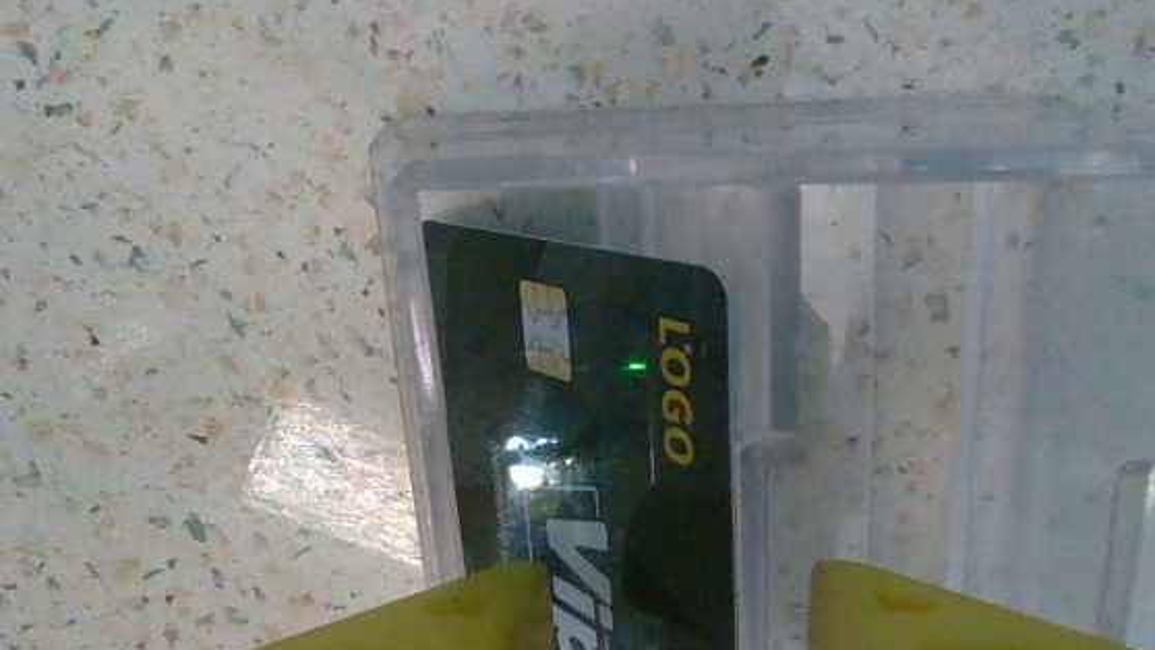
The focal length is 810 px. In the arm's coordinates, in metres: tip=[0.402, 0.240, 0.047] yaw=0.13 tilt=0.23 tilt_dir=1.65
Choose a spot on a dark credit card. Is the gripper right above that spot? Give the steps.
Dark credit card: pixel (601, 417)
Going straight down, the gripper lands at: (676, 576)
Error right in the picture ≈ -0.009 m
Error up in the picture ≈ 0.018 m
Picture right, in the arm's axes = (cos(yaw), sin(yaw)) = (cos(0.13), sin(0.13)) = (0.992, 0.130)
Picture up, in the arm's axes = (-sin(yaw), cos(yaw)) = (-0.130, 0.992)
Move = error right * picture right + error up * picture up = -0.009 * (0.992, 0.130) + 0.018 * (-0.130, 0.992) = (-0.011, 0.017) m
New position = tip + move = (0.402, 0.240) + (-0.011, 0.017) = (0.391, 0.257) m
Length of the move = sqrt((-0.011)^2 + 0.017^2) = 0.02025 m
Lined up (within 0.02 m)? 0.02025 >= 0.02, so no
